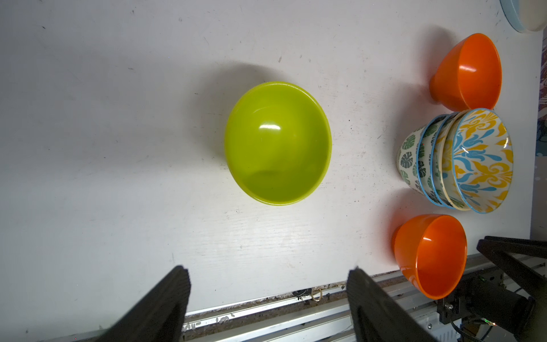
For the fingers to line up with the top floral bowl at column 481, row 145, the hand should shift 29.5 cm to the right.
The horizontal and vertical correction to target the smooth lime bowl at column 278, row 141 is 0.9 cm to the right and 1.0 cm up.
